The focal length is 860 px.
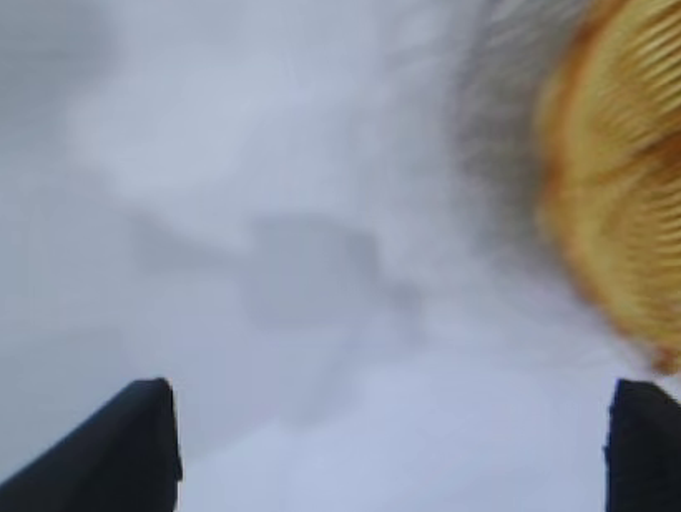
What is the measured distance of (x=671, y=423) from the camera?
10.3 cm

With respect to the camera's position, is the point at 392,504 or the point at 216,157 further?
the point at 392,504

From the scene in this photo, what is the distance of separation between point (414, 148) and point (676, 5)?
74 mm

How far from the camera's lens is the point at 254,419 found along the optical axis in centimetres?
23.1

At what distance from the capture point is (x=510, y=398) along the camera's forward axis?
0.811 ft

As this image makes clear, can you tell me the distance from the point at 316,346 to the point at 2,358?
7.7cm

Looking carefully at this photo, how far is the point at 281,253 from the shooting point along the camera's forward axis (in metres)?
0.224

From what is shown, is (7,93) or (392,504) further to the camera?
(392,504)

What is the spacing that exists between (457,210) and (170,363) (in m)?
0.086

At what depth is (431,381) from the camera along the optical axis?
24.1 cm

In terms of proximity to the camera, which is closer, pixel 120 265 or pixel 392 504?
pixel 120 265

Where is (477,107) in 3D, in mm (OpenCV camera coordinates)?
(37, -40, 230)

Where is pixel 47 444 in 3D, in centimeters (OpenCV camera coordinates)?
(-7.2, 4.7, 22.0)

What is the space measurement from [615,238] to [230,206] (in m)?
0.099

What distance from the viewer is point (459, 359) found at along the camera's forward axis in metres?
0.242

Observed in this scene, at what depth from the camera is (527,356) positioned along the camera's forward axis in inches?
9.70

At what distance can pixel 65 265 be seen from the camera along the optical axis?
21.3 centimetres

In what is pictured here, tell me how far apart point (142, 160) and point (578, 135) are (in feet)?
0.349

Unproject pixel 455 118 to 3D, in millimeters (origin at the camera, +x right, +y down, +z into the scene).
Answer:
(31, -37, 229)

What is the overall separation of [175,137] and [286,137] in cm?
2.7

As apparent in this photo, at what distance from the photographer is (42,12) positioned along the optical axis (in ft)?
0.661
